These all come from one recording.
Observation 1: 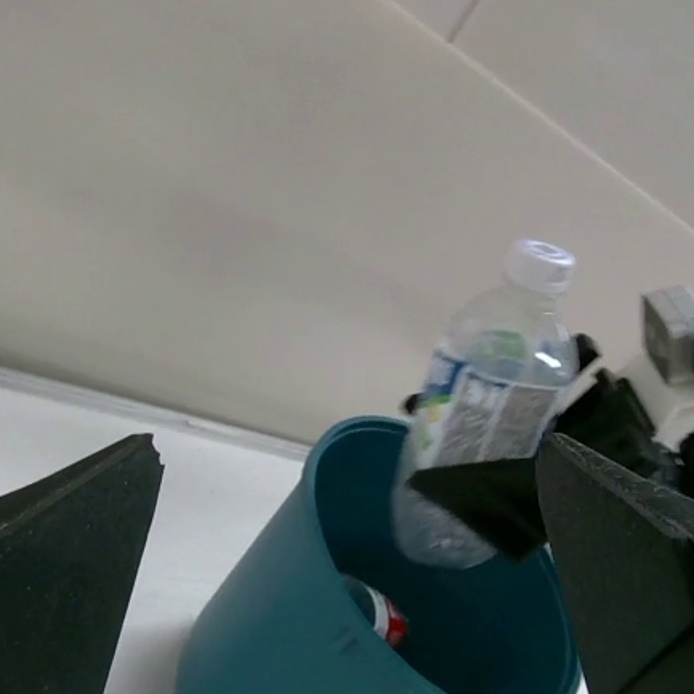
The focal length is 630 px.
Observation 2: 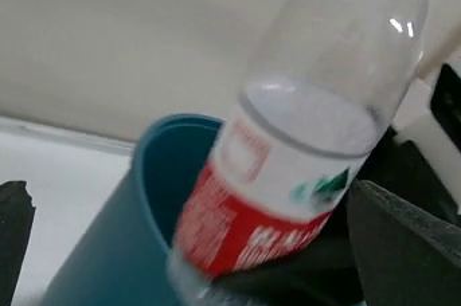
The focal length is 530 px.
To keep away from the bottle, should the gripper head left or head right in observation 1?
Left.

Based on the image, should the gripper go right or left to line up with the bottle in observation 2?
Right.

